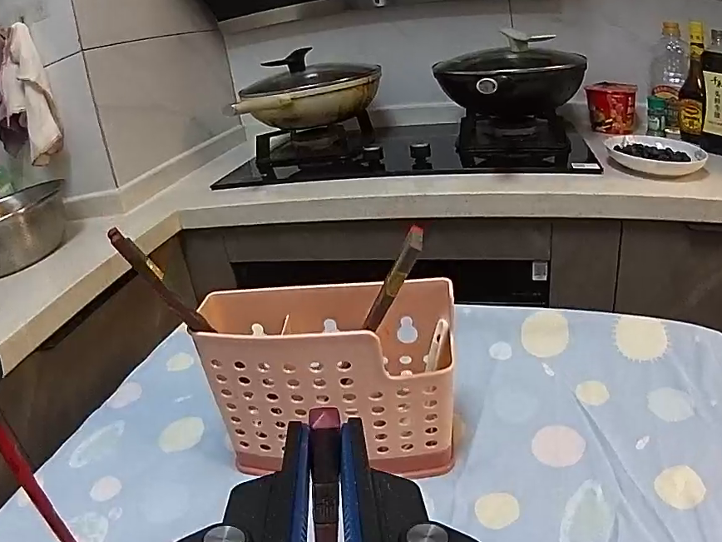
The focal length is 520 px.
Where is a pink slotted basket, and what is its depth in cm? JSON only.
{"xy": [289, 350], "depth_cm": 34.1}
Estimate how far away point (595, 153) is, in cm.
86.5
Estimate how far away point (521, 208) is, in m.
0.748
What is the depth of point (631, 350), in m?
0.464
